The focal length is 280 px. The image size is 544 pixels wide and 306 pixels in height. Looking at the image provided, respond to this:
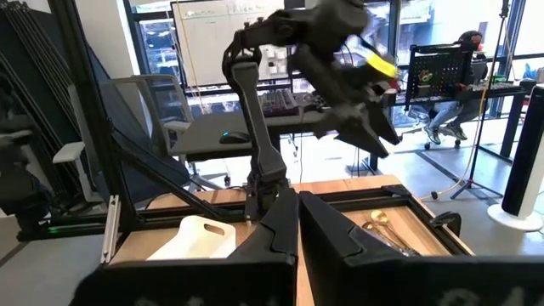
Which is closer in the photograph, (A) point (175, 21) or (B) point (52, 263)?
(B) point (52, 263)

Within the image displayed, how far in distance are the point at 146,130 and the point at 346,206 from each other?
1821mm

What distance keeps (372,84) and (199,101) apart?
304.8 cm

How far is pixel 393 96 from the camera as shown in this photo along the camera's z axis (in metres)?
2.23

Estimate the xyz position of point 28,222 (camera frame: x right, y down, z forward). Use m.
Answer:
(-0.622, 0.174, 0.681)

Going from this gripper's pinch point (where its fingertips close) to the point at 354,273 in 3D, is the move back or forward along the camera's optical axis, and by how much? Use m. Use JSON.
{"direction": "back", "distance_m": 0.055}

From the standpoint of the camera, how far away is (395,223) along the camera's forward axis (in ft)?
2.16

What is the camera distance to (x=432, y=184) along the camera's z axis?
2.52 metres

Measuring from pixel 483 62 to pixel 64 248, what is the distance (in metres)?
3.58

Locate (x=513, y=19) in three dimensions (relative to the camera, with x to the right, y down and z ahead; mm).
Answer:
(2902, -1631, 3352)

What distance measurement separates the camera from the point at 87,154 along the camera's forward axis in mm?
1559

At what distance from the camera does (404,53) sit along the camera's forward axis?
3.54 m

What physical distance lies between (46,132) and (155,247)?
2.46 m

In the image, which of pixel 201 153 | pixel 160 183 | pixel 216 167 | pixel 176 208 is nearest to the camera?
pixel 160 183

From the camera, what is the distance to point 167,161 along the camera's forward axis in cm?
193.3

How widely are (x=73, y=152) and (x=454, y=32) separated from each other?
414.8cm

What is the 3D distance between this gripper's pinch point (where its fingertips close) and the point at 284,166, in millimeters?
570

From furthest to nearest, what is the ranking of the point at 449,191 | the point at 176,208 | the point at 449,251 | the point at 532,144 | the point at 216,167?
the point at 216,167, the point at 449,191, the point at 532,144, the point at 176,208, the point at 449,251

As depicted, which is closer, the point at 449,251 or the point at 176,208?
the point at 449,251

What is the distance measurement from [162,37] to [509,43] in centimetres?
423.3

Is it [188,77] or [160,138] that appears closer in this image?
[160,138]

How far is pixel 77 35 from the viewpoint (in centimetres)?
53.8

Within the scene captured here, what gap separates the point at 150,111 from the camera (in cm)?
199.2

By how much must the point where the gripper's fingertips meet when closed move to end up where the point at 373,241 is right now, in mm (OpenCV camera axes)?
(12, 3, -44)

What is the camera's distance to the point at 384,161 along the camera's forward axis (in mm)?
3054

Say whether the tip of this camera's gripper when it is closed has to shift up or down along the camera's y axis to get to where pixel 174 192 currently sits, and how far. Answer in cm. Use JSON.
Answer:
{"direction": "down", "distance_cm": 7.9}

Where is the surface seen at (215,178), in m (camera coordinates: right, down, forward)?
(-0.577, 0.244, 2.576)
